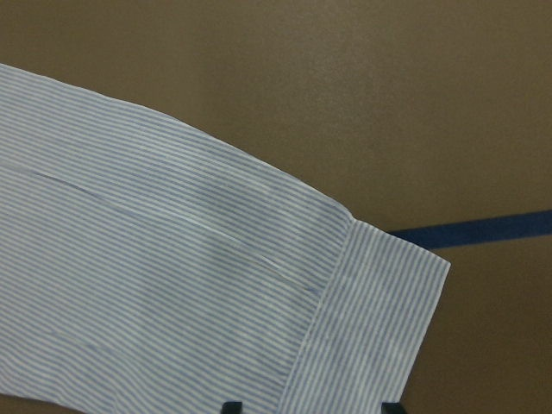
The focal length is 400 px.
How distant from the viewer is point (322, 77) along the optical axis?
0.632 ft

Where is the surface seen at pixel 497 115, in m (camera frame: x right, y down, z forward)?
(0.097, -0.040, 0.176)

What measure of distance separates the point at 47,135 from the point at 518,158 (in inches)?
9.08

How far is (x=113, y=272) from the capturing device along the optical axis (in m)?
0.190

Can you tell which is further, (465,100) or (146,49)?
(146,49)

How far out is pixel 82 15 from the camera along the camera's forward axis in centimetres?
22.5

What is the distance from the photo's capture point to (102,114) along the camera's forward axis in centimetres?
20.9

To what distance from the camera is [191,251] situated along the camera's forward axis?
0.186 metres

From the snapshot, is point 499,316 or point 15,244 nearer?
point 499,316

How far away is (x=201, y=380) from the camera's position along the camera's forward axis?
173 mm

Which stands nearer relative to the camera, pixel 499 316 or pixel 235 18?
pixel 499 316

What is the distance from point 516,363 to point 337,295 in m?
0.073

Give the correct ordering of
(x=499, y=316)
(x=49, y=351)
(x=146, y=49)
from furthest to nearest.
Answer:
1. (x=146, y=49)
2. (x=49, y=351)
3. (x=499, y=316)

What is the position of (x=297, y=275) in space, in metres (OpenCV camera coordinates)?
(0.009, 0.031, 0.176)

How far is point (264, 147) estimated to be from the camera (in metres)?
0.191

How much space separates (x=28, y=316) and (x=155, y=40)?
154 mm

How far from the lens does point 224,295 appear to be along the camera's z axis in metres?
0.179

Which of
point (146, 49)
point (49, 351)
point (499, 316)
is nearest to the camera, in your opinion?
point (499, 316)

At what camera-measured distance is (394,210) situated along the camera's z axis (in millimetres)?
175

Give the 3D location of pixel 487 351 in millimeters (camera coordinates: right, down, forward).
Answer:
(84, 58, 158)

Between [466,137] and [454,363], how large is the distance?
9.6 centimetres

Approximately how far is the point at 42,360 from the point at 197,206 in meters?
0.102

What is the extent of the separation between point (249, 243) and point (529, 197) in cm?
12.1
